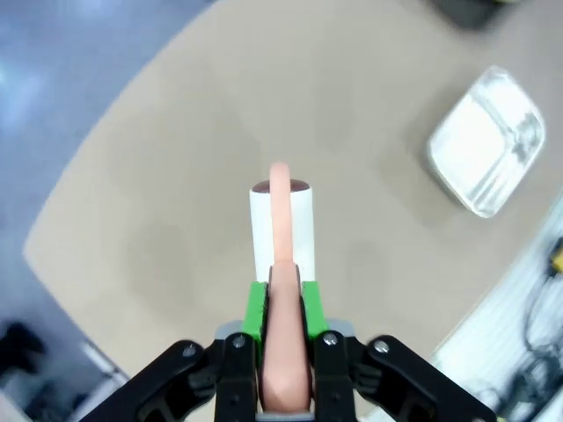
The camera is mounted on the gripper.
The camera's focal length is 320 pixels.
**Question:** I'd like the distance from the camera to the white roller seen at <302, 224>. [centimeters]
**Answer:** 20.5

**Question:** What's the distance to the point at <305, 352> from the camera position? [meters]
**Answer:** 0.119

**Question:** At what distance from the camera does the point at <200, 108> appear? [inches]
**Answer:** 15.5

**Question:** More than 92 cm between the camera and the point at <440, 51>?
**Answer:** no

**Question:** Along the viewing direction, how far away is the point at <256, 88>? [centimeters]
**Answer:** 38.9

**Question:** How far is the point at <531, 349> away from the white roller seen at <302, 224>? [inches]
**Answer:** 29.2

